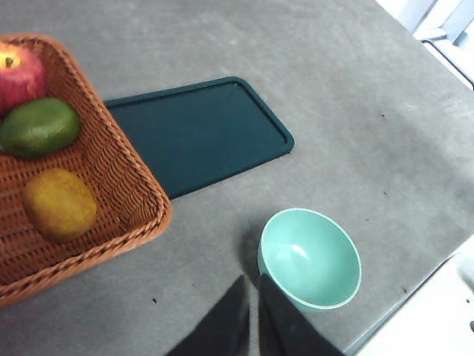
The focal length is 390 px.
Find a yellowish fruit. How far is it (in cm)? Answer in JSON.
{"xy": [60, 205], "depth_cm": 35.7}
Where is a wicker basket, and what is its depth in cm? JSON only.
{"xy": [136, 187], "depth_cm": 40.2}
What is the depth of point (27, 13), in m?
0.56
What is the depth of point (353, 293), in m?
0.41
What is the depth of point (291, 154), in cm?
59.2
